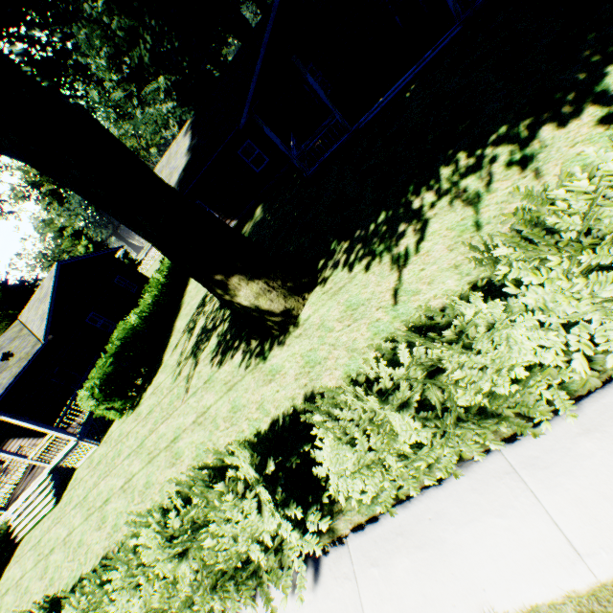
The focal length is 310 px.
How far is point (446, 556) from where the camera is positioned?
10.3 feet

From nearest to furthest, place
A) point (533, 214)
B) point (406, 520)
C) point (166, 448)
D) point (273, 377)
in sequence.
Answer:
point (533, 214) → point (406, 520) → point (273, 377) → point (166, 448)

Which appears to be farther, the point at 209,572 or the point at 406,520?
the point at 209,572

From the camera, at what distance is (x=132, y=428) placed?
12.7m

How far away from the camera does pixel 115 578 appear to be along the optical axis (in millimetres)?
5707

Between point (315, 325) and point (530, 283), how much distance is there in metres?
4.44

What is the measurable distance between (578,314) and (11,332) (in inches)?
1050

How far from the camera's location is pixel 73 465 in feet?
50.2

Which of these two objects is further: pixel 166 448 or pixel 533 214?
pixel 166 448

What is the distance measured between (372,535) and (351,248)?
6.07 meters

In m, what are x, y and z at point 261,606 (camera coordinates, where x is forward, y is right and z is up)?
(4.25, -0.62, -4.17)

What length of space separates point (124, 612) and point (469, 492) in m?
6.02

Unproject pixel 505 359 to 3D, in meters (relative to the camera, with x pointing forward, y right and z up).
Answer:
(3.22, 2.09, -0.56)

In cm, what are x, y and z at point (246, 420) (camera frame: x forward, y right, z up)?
(714, -139, -267)

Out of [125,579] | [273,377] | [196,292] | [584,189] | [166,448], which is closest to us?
[584,189]

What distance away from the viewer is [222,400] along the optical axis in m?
8.48

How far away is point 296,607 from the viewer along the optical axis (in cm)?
391

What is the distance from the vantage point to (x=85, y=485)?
1302 centimetres

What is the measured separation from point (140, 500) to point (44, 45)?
13.9 m

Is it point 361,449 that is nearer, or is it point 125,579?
point 361,449

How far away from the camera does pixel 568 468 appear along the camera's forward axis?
2.84m

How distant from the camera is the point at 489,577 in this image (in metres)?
2.82

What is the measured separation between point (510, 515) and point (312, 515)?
244cm
